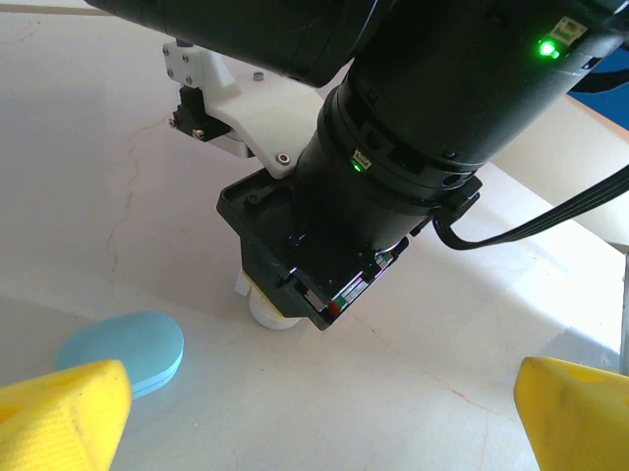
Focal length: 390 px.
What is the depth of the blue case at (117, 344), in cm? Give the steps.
True size ≈ 5.1 cm
Edges: (80, 330), (177, 368)
Size in pixels = √((177 − 80)² + (368 − 330)²) = 104 px
Distance = focal length × true size ÷ size in pixels = 390 × 5.1 ÷ 104 = 19.1 cm
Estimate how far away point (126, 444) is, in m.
0.186
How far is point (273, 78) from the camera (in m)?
0.191
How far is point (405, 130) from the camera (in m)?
0.109
